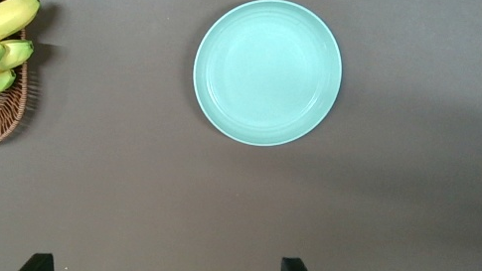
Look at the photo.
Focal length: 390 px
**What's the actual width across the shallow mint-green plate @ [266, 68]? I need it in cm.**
Somewhere near 20.1cm.

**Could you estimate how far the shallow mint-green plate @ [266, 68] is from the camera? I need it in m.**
0.540m from the camera.

